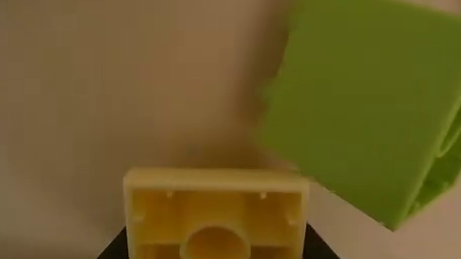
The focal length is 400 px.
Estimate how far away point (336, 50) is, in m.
0.067
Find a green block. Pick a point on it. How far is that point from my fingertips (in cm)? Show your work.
Where the fingertips would meet: pixel (212, 242), depth ≈ 9.5 cm
Green block: pixel (375, 95), depth ≈ 6.3 cm
Forward = object depth - fingertip depth = 6.3 - 9.5 = -3.2 cm
Right of the fingertips ≈ 2.6 cm
Down from the fingertips ≈ -3.5 cm
Total distance = √(forward² + right² + down²) = √((-3.2)² + 2.6² + (-3.5)²) = 5.4 cm
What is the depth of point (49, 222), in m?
0.102
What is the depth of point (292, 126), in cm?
7.3
